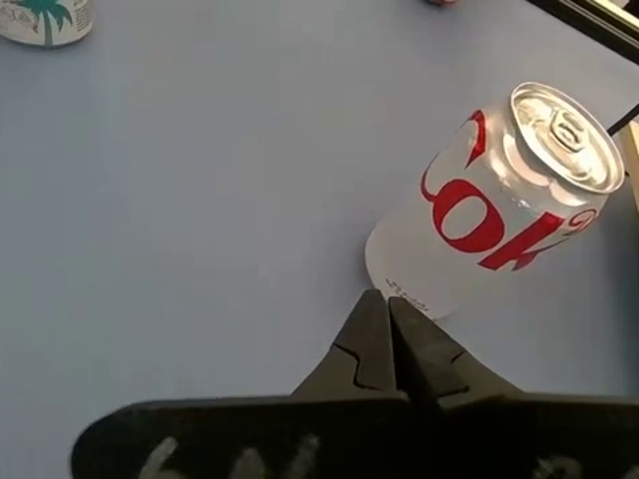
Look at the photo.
What depth would a depth sensor at the camera report for the Coke can at (503, 200)?
[1] 0.08m [2] 0.23m [3] 0.16m [4] 0.11m
=> [3] 0.16m
I'd like the distance from the camera to the surface at (168, 61).
[1] 0.77m [2] 0.46m [3] 0.16m [4] 0.28m
=> [4] 0.28m
Can you tell how far the surface at (538, 371) is from the camera?
[1] 0.25m [2] 0.05m [3] 0.02m [4] 0.11m
=> [1] 0.25m
The surface at (421, 382) is how far from the Coke can at (503, 200)?
[1] 0.11m [2] 0.21m [3] 0.06m [4] 0.40m
=> [1] 0.11m
Measure how much further back the surface at (426, 184) is relative to the surface at (421, 382).
[1] 0.04m [2] 0.07m [3] 0.22m [4] 0.12m
=> [4] 0.12m
What depth does the camera see the surface at (313, 93) at?
[1] 0.31m [2] 0.63m
=> [1] 0.31m
